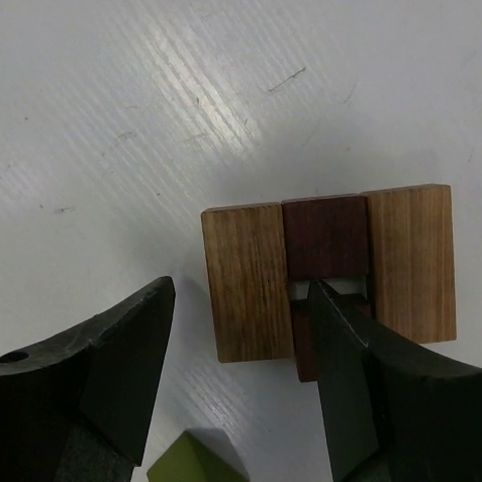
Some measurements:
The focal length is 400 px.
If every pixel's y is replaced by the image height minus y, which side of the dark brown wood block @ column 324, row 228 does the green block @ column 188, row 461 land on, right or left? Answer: left
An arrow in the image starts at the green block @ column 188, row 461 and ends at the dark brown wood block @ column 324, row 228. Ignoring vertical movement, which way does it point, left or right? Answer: right
